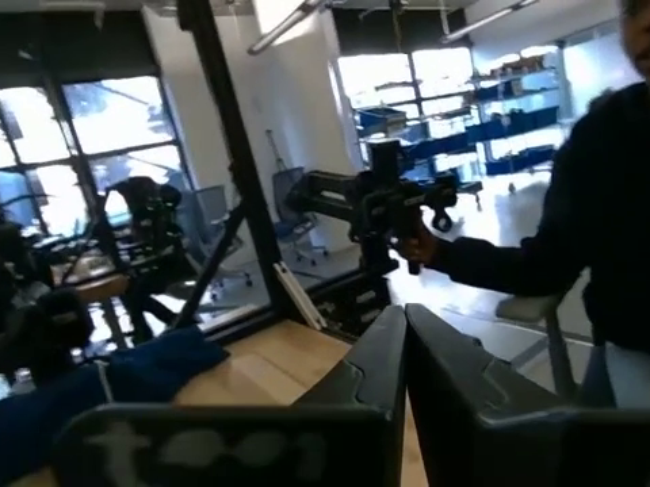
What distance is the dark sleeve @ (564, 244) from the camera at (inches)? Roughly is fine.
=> Somewhere near 27 inches.
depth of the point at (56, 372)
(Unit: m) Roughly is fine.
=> Depth: 0.62 metres.
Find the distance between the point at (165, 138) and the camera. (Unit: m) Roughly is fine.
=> 4.07 metres or so.
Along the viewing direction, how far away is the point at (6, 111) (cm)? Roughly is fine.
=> I'd say 358 centimetres.
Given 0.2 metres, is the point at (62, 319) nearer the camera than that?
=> no
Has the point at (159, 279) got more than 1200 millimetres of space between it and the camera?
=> yes
